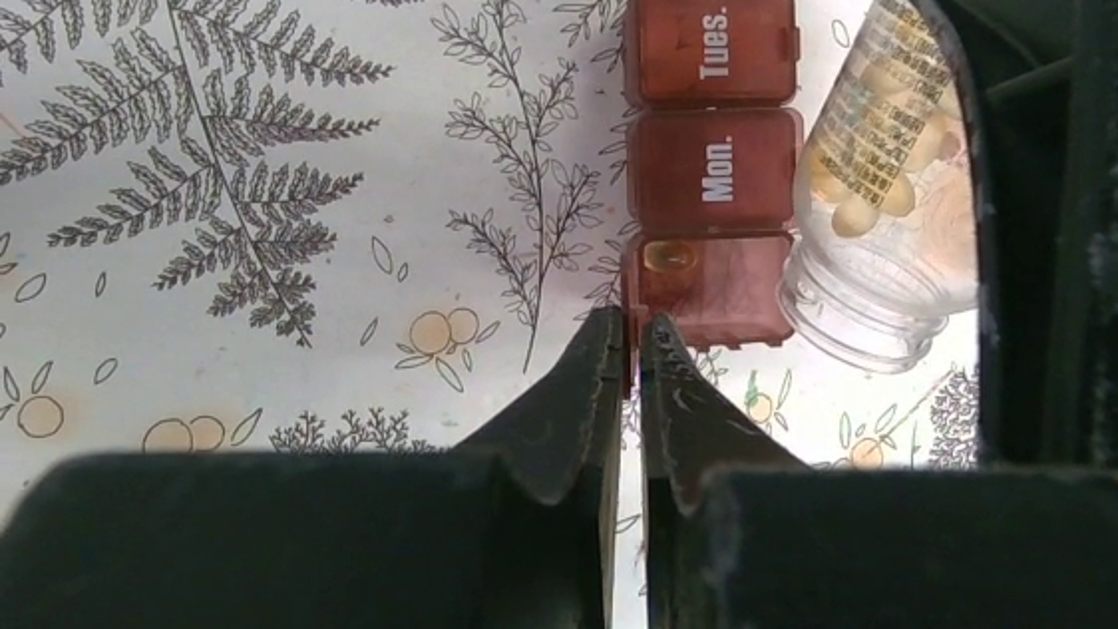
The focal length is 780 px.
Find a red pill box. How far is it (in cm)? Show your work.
Location: (705, 44)
Edge pixels: (623, 44), (798, 44)
Apparent size = 798 - 623 = 175 px
Actual size: about 4.1 cm
Distance = focal length * actual size / apparent size = 780 * 4.1 / 175 = 18.3 cm
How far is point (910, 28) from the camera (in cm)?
13.4
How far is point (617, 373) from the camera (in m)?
0.11
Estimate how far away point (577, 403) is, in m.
0.10
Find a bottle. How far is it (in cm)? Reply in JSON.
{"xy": [882, 267], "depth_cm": 14.7}
